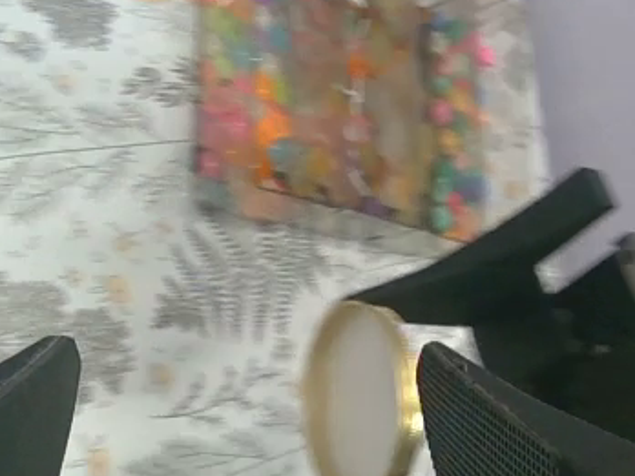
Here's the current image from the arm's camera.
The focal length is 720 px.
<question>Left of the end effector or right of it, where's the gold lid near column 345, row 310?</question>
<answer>right</answer>
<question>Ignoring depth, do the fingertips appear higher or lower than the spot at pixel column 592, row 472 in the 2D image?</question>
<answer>higher</answer>
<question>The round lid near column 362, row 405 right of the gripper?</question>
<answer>yep</answer>
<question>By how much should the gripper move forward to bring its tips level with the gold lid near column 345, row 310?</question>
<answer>101mm</answer>
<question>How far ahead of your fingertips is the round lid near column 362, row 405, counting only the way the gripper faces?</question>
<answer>63mm</answer>
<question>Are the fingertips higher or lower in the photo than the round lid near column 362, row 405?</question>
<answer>higher</answer>
